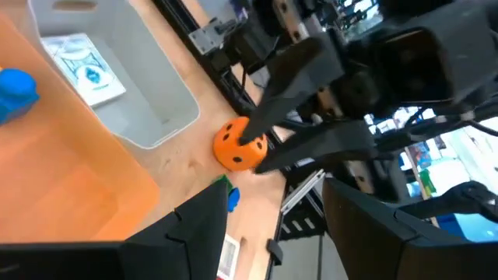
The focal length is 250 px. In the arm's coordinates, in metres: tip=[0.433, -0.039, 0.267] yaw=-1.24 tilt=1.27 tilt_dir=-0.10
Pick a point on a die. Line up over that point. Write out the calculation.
Die: at (239, 158)
Where the gripper would land: (34, 273)
Gap right in the picture ≈ 0.213 m
Gap up in the picture ≈ 0.230 m
Picture right, in the arm's axes = (cos(yaw), sin(yaw)) = (cos(-1.24), sin(-1.24)) = (0.325, -0.946)
Picture up, in the arm's axes = (-sin(yaw), cos(yaw)) = (0.946, 0.325)
Move = gap right * picture right + gap up * picture up = 0.213 * (0.325, -0.946) + 0.230 * (0.946, 0.325) = (0.287, -0.127) m
New position = tip + move = (0.433, -0.039) + (0.287, -0.127) = (0.720, -0.166) m
Distance to move = sqrt(0.287^2 + (-0.127)^2) = 0.314 m
Lined up already (within 0.02 m)? 0.314 >= 0.02, so no
